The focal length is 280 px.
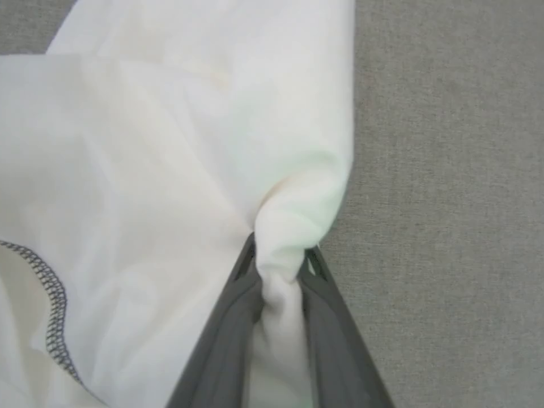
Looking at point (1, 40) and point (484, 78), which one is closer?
point (1, 40)

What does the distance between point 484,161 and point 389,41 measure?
0.096 m

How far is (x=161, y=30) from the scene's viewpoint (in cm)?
13.5

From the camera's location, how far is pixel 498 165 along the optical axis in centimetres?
17.2

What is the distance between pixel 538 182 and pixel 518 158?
22 millimetres

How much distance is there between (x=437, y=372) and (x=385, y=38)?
20.2cm

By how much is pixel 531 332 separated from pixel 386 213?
125mm

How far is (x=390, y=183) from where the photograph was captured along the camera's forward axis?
158mm

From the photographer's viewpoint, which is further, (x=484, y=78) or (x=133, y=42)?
(x=484, y=78)

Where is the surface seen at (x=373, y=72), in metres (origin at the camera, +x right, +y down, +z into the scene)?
(0.060, -0.078, 0.163)

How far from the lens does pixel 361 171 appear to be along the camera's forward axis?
15.6 centimetres

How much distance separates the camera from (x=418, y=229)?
15.9 centimetres

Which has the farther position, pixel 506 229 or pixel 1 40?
pixel 506 229

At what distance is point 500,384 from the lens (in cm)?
16.0

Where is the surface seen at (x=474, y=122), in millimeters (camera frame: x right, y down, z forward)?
(129, -52, 172)

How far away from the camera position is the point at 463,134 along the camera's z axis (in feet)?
0.556

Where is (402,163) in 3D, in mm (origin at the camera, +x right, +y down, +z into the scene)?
(76, -24, 160)

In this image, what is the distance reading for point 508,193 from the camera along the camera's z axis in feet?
0.561

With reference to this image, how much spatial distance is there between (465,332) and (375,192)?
3.93 inches

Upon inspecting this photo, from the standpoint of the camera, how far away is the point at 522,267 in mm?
168
